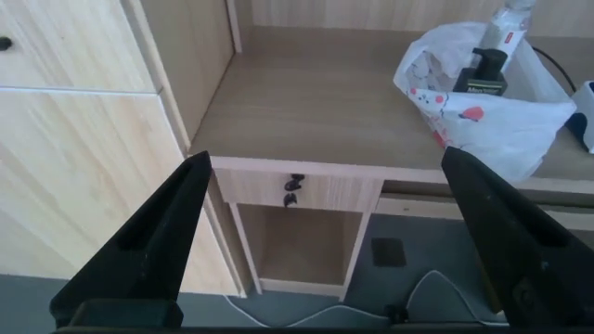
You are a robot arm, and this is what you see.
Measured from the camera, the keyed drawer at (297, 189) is 50 cm away.
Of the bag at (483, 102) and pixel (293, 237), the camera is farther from pixel (293, 237).
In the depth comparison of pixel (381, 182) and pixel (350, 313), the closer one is pixel (381, 182).
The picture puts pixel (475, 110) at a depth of 40 cm.
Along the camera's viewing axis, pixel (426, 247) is 102 cm out.
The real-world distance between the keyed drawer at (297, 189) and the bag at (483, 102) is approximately 29 cm.
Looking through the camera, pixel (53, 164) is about 48 cm away.
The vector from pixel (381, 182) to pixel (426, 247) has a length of 66 cm.
